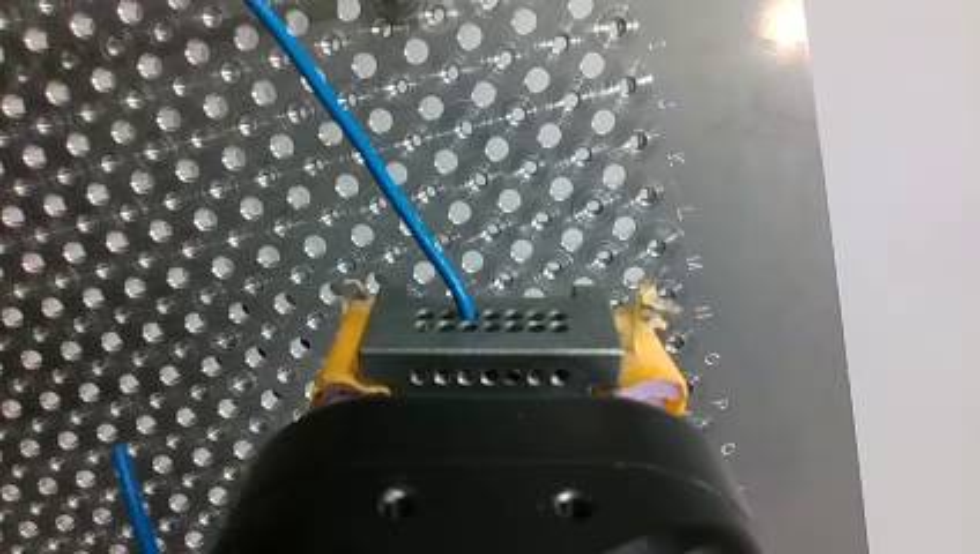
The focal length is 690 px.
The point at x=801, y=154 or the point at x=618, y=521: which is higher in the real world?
The point at x=618, y=521.
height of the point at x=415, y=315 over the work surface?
14.3 cm.
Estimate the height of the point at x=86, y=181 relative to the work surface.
0.0 cm.
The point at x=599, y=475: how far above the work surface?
19.6 cm.
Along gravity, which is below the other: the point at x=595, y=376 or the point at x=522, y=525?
The point at x=595, y=376.
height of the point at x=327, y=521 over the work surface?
20.3 cm.
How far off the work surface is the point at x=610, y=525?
20.2 cm.
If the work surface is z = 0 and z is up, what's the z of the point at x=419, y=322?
14.5 cm.
